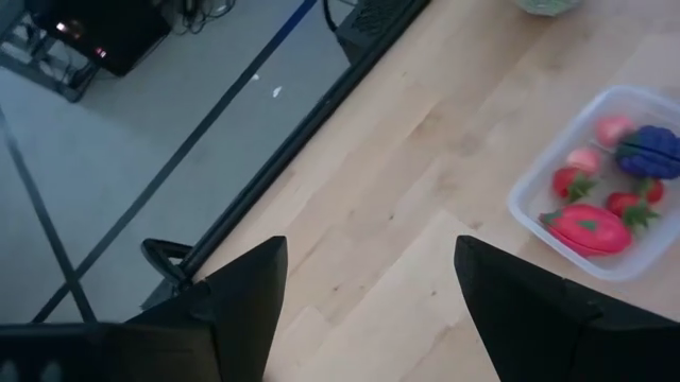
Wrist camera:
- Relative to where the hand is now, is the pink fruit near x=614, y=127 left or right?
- Right, no doubt.
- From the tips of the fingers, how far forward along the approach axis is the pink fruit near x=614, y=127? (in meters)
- 0.250 meters in the pointing direction.
